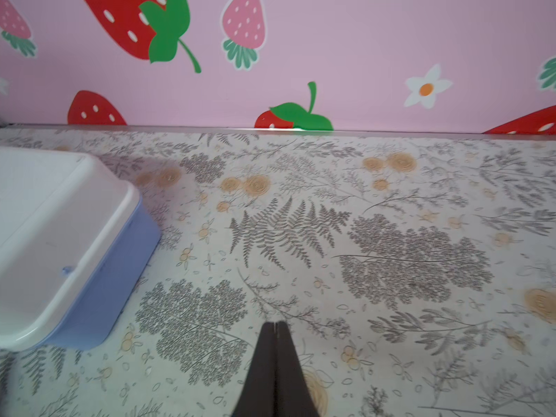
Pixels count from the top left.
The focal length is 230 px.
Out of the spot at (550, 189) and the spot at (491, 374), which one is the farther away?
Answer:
spot at (550, 189)
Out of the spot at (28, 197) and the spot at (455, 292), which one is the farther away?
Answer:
spot at (455, 292)
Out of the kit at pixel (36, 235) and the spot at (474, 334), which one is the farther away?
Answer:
spot at (474, 334)
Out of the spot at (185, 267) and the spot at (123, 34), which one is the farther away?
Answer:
spot at (123, 34)
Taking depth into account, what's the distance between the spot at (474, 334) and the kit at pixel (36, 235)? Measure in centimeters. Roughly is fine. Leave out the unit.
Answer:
38
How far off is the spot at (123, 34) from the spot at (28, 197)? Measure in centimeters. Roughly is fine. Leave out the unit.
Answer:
31
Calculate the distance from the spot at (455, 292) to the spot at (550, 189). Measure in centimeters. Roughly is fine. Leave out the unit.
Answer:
20
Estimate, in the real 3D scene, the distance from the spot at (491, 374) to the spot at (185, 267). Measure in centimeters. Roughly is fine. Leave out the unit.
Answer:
31
